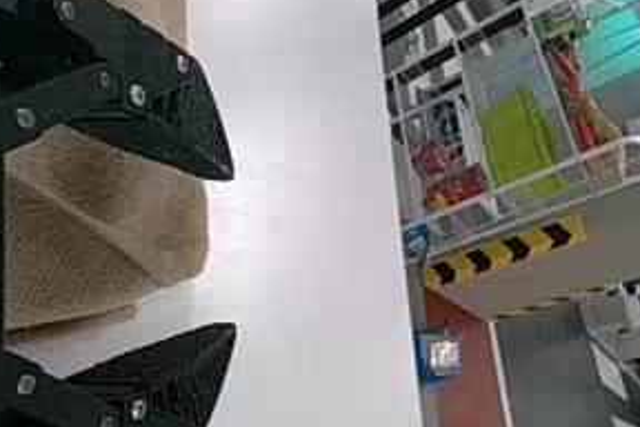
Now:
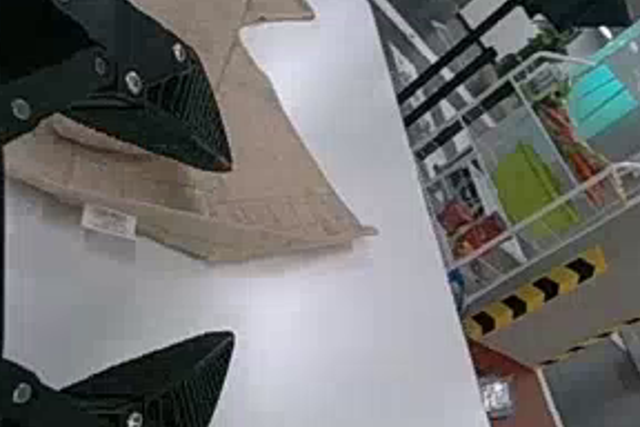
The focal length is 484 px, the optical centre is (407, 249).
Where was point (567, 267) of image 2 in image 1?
[542, 230]
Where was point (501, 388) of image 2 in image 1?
[451, 347]
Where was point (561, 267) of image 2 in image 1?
[535, 229]
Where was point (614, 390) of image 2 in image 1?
[558, 339]
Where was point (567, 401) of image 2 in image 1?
[512, 352]
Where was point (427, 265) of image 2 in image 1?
[390, 331]
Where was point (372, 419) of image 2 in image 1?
out of view
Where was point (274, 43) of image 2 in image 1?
out of view
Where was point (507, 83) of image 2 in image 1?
[518, 10]
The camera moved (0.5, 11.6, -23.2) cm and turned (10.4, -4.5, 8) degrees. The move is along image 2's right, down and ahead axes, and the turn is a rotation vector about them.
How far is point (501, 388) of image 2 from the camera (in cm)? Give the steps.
Same point in image 1: (451, 347)
Lens distortion: small
Without the rotation = (451, 347) rotated by (-10.4, 4.5, -8) degrees = (514, 434)
Parallax in y = 434 − 388 = 46 px
Pixels from centre = 434 − 249 = 185 px
Depth = (focal length × move down − pixels from centre × move ahead) ÷ parallax = (484 × 11.6 − 185 × (-23.2)) ÷ 46 = (5614.4 − (-4292)) ÷ 46 = 9906.4 ÷ 46 = 215.4 cm
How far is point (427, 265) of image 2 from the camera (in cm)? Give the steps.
Same point in image 1: (390, 331)
Lens distortion: small
Without the rotation = (390, 331) rotated by (-10.4, 4.5, -8) degrees = (447, 424)
Parallax in y = 424 − 265 = 159 px
Pixels from centre = 424 − 249 = 175 px
Depth = (focal length × move down − pixels from centre × move ahead) ÷ parallax = (484 × 11.6 − 175 × (-23.2)) ÷ 159 = (5614.4 − (-4060)) ÷ 159 = 9674.4 ÷ 159 = 60.8 cm
